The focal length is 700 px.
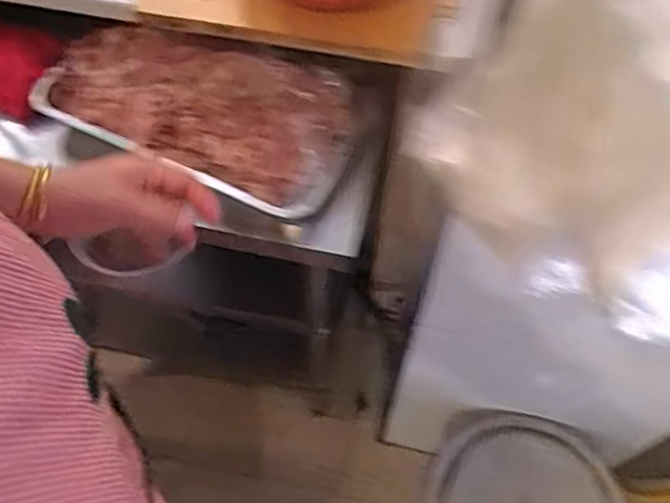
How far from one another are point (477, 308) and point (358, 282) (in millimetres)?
490

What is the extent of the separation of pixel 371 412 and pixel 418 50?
0.890 meters

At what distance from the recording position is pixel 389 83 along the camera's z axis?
0.862 m

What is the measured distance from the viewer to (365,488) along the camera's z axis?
54.82 inches

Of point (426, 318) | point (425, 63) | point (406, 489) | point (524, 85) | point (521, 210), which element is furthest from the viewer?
point (406, 489)

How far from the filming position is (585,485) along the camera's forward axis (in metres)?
1.068

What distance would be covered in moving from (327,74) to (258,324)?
0.437 metres

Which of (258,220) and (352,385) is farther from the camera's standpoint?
(352,385)

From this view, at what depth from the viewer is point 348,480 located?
1.400 m

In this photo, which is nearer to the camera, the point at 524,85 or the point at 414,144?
the point at 524,85

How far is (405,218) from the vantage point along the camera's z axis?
1060mm

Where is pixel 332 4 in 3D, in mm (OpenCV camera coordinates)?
(-2, -254, 717)

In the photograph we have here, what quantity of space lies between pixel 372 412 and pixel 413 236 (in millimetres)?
500

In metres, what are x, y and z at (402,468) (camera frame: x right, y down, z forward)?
(0.136, 0.437, 1.405)

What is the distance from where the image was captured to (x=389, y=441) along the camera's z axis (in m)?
1.426

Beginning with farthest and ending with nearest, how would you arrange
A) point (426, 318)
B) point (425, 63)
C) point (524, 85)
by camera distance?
point (426, 318) > point (425, 63) > point (524, 85)

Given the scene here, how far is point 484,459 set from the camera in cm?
109.8

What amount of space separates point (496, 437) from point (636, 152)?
0.745 meters

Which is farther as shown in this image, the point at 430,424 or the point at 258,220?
the point at 430,424

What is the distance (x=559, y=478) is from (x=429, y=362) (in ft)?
0.901

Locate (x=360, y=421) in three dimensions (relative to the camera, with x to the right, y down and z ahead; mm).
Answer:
(52, 351, 1438)

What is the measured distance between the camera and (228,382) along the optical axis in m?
1.427

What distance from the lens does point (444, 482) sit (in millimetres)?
1102
